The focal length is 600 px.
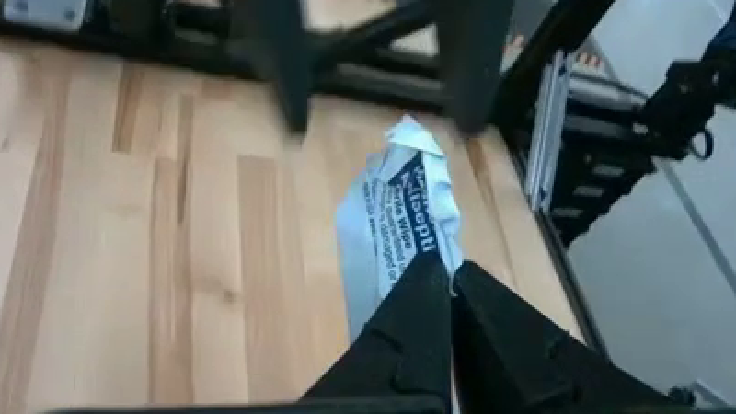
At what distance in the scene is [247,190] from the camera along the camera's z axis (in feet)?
1.462

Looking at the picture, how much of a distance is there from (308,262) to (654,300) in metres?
1.675

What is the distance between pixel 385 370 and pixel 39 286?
339mm

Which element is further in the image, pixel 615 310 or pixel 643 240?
pixel 643 240

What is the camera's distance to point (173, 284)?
14.94 inches

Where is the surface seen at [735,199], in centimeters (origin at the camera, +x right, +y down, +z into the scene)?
(150.6, -3.0, 235.1)

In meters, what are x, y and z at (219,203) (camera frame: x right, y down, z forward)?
(-0.104, -0.003, 0.429)

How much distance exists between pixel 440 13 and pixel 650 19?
122.22 inches

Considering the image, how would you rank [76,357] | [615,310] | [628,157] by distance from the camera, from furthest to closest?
[615,310] → [628,157] → [76,357]

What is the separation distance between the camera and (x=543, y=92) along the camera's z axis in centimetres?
56.7

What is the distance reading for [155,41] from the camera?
0.478 meters

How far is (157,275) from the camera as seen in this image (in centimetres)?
37.9

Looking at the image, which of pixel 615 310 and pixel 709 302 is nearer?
pixel 615 310

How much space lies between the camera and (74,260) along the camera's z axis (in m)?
0.364

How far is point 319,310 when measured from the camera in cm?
40.8

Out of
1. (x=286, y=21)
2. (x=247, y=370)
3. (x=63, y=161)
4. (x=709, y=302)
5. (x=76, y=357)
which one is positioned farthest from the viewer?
(x=709, y=302)

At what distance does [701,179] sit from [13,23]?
250.9 centimetres

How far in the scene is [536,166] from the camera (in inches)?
22.52

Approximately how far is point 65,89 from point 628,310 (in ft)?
5.490

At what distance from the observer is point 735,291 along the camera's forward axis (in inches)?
78.27

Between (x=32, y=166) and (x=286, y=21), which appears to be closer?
(x=286, y=21)

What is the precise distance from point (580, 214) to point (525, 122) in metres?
0.222

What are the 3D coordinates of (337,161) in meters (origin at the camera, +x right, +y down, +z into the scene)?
(-0.025, -0.039, 0.500)
